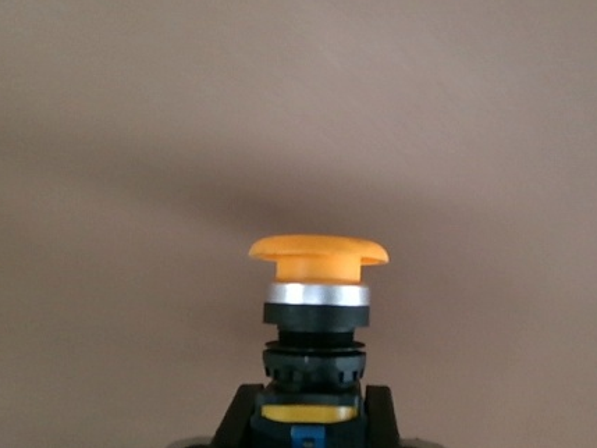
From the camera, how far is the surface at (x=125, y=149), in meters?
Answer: Looks like 0.336 m.
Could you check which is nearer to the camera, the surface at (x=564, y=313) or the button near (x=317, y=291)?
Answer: That would be the button near (x=317, y=291).
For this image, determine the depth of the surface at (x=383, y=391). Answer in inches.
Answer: I'd estimate 5.9 in.
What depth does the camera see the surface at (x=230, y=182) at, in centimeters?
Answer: That's 33.4 cm.
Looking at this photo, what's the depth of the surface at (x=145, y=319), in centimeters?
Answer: That's 35.4 cm.
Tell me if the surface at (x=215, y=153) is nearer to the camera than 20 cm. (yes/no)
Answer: No
